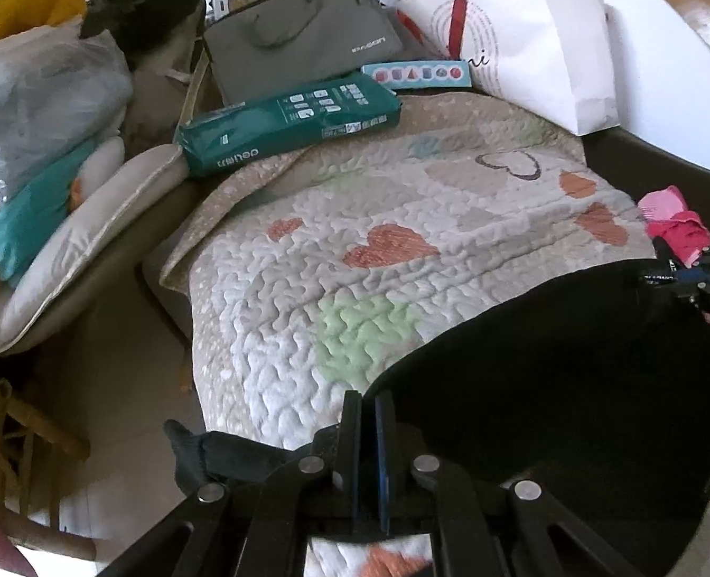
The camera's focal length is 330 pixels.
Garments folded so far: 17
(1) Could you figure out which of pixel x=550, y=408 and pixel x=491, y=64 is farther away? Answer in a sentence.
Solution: Comparing how far pixel x=550, y=408 and pixel x=491, y=64 are from the camera, the farther is pixel x=491, y=64.
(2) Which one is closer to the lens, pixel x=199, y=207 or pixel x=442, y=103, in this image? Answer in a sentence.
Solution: Between pixel x=199, y=207 and pixel x=442, y=103, the one more in the foreground is pixel x=199, y=207.
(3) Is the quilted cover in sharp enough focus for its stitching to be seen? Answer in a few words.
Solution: Yes, the stitching is visible
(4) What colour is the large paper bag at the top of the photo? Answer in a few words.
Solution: Mostly white
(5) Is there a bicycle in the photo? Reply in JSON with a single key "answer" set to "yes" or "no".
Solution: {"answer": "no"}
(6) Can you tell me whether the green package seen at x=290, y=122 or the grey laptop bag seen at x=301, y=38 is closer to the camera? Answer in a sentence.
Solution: Looking at the green package seen at x=290, y=122 and the grey laptop bag seen at x=301, y=38, the camera sits closer to the green package.
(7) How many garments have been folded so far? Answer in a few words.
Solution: 17 garments
